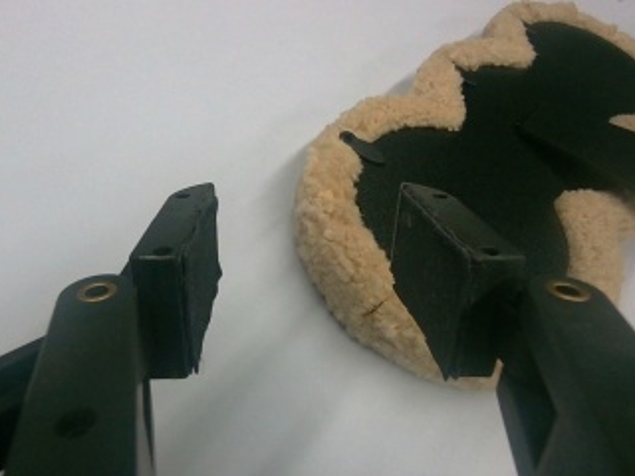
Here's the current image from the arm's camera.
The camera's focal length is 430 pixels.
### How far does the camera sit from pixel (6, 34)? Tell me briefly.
In this image, the depth of pixel (6, 34) is roughly 20.1 cm.

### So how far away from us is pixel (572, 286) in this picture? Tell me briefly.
The z-distance from the camera to pixel (572, 286) is 7.8 cm.

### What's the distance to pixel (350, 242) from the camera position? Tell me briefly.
The range from the camera to pixel (350, 242) is 15.4 cm.

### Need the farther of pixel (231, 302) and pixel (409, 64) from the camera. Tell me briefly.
Of pixel (231, 302) and pixel (409, 64), the more remote from the camera is pixel (409, 64).

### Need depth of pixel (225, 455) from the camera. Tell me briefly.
The depth of pixel (225, 455) is 12.9 cm.

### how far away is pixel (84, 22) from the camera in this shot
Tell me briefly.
Relative to the camera, pixel (84, 22) sits at a depth of 22.2 cm.

